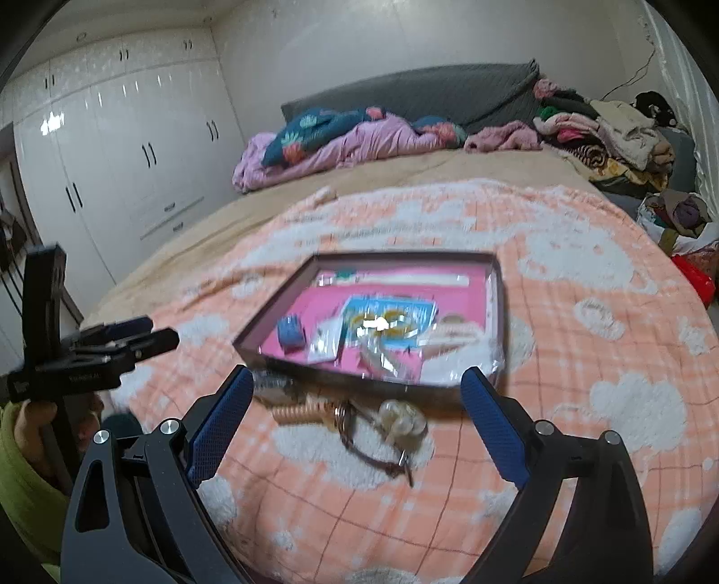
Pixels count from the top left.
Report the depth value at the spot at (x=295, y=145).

Close to 141.6cm.

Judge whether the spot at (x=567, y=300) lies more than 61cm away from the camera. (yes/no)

no

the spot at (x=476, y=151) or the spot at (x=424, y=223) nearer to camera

The spot at (x=424, y=223) is the nearer one.

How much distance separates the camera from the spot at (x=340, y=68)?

Estimated at 177.7cm.

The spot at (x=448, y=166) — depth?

Depth: 100.9cm.

